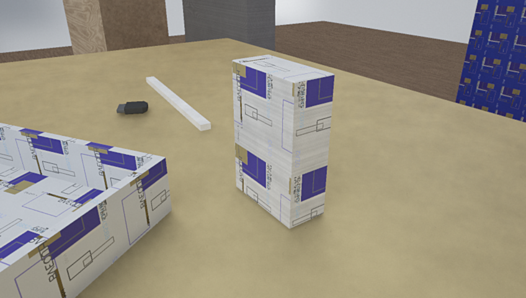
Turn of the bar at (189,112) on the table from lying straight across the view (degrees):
60°
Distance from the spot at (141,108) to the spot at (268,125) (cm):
33 centimetres
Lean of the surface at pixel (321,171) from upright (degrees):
0°
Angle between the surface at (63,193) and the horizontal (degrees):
0°
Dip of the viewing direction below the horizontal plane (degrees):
25°
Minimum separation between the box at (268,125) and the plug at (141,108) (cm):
26 centimetres
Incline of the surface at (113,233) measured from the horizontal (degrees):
90°
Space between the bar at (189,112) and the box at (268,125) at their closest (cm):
15 centimetres
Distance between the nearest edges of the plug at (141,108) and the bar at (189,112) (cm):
4 centimetres
